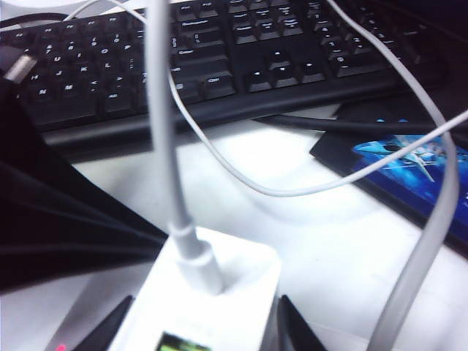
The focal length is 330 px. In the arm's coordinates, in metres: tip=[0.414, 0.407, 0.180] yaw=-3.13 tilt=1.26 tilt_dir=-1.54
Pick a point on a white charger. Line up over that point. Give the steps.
White charger: pixel (213, 308)
Spot straight below the gripper: (207, 303)
Offset right in the picture: about 0.004 m
Offset up in the picture: about -0.005 m
Picture right, in the arm's axes = (cos(yaw), sin(yaw)) = (cos(-3.13), sin(-3.13)) = (-1.000, -0.012)
Picture up, in the arm's axes = (-sin(yaw), cos(yaw)) = (0.012, -1.000)
Move = offset right * picture right + offset up * picture up = 0.004 * (-1.000, -0.012) + (-0.005) * (0.012, -1.000) = (-0.004, 0.005) m
New position = tip + move = (0.414, 0.407) + (-0.004, 0.005) = (0.410, 0.412) m
Distance to move = sqrt((-0.004)^2 + 0.005^2) = 0.006 m
Lined up before the move (within 0.02 m)? 0.006 < 0.02, so yes
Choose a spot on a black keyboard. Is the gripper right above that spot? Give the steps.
Black keyboard: pixel (220, 59)
Spot straight below the gripper: (207, 303)
Offset right in the picture: about -0.012 m (measured in the arm's xy plane; from this camera angle, the point appears right of the landing spot)
Offset up in the picture: about 0.196 m
Picture right, in the arm's axes = (cos(yaw), sin(yaw)) = (cos(-3.13), sin(-3.13)) = (-1.000, -0.012)
Picture up, in the arm's axes = (-sin(yaw), cos(yaw)) = (0.012, -1.000)
Move = offset right * picture right + offset up * picture up = -0.012 * (-1.000, -0.012) + 0.196 * (0.012, -1.000) = (0.014, -0.196) m
New position = tip + move = (0.414, 0.407) + (0.014, -0.196) = (0.428, 0.211) m
Distance to move = sqrt(0.014^2 + (-0.196)^2) = 0.196 m
Lined up (within 0.02 m)? 0.196 >= 0.02, so no
